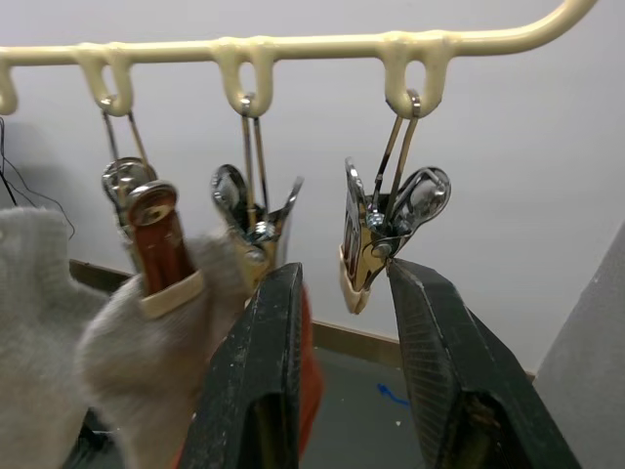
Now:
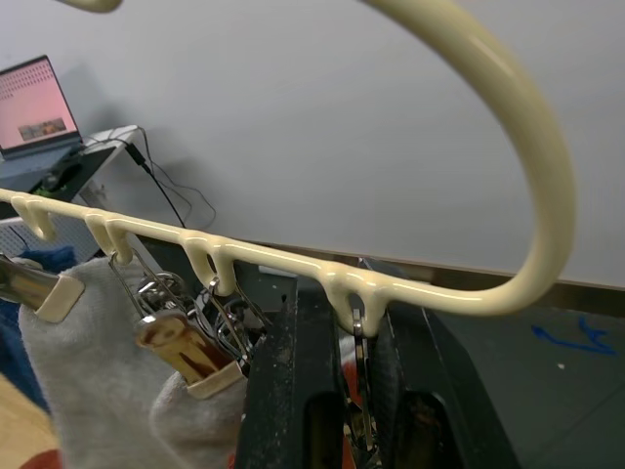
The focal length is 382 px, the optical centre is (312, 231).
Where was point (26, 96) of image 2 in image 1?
out of view
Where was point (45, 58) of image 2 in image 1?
out of view
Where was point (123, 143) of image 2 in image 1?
out of view
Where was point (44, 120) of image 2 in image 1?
out of view
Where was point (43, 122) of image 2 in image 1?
out of view
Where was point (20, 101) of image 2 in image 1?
out of view
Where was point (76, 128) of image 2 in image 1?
out of view
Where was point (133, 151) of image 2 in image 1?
out of view
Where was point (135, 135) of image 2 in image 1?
out of view
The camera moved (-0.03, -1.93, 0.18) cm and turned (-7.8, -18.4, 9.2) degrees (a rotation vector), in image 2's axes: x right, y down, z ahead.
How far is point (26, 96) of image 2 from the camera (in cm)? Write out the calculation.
In image 1: out of view, so can't triangulate
Depth by eye ~ 98.5 cm
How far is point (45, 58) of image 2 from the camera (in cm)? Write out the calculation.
In image 1: out of view, so can't triangulate
Depth by eye ~ 93.0 cm
